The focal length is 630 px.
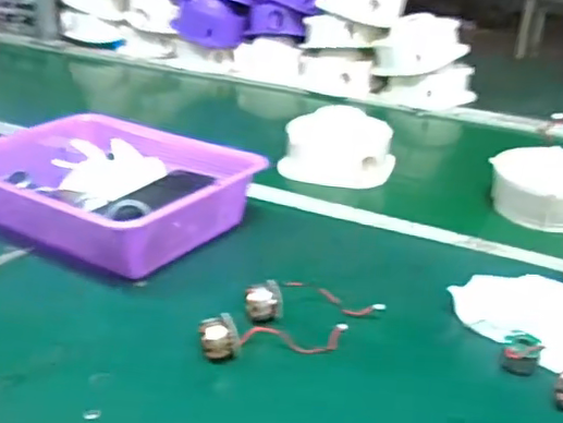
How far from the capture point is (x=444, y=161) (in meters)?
1.07

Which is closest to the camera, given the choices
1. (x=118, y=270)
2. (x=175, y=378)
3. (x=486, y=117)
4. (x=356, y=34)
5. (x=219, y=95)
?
(x=175, y=378)

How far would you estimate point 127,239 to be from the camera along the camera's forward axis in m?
0.53

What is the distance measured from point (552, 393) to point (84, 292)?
378 millimetres

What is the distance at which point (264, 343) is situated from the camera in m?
0.47

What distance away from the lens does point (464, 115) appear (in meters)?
1.04

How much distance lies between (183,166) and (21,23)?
3.956ft

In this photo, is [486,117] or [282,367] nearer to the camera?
[282,367]

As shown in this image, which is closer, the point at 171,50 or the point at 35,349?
the point at 35,349

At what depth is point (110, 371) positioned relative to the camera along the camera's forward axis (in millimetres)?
443

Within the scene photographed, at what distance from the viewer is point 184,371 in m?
0.45

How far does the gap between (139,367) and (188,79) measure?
918 mm

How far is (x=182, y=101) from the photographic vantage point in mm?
1308

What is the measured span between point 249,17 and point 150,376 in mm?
921

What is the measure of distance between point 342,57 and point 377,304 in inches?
28.82

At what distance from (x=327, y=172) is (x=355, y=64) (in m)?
0.41

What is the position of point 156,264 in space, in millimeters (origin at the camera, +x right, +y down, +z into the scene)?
(-115, 50, 586)

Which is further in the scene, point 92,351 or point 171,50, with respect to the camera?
point 171,50

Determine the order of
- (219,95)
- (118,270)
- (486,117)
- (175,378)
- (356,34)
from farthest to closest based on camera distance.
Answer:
(219,95)
(356,34)
(486,117)
(118,270)
(175,378)

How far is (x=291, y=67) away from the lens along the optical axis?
1.21 metres

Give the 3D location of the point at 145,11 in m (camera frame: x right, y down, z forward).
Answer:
(-0.275, -0.397, 1.365)

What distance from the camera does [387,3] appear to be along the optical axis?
3.603ft

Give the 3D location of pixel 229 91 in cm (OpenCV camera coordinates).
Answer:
(-10.0, -22.7, 127.7)
